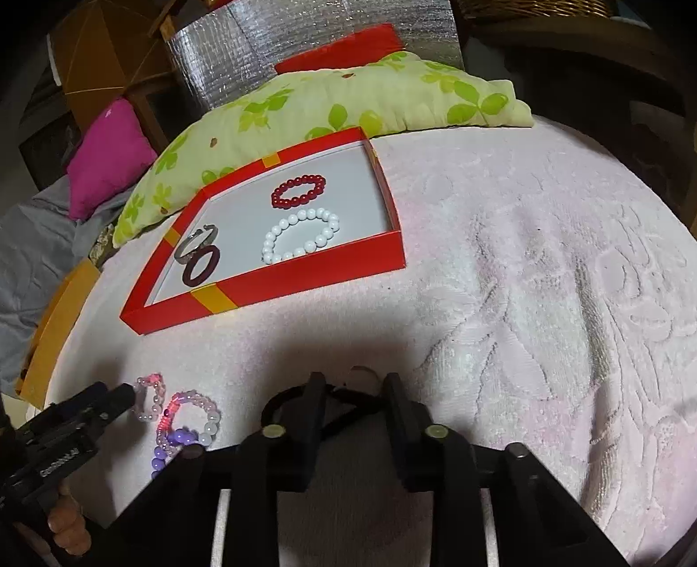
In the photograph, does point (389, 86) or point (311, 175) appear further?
point (389, 86)

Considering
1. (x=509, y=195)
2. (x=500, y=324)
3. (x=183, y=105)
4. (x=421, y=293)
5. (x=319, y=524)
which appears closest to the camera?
(x=319, y=524)

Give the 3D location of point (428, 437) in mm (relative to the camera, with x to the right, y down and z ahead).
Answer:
(25, 47, 71)

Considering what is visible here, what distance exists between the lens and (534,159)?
9.87 inches

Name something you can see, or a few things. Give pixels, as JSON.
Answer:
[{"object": "thin dark elastic band", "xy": [351, 394]}]

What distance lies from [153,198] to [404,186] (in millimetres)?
487

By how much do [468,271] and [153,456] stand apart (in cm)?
24.9

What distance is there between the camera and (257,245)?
0.236 m

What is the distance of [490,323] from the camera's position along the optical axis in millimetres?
129

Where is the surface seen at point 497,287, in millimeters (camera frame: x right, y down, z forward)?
(87, 1, 144)

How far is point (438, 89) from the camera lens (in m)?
0.321

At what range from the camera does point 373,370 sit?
131mm

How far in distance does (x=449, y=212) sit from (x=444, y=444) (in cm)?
18.2

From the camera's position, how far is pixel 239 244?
249 mm

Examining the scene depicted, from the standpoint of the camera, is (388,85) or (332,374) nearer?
(332,374)

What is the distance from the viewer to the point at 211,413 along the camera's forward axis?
0.135 meters

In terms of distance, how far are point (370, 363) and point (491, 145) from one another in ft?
1.074

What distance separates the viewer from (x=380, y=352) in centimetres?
13.7
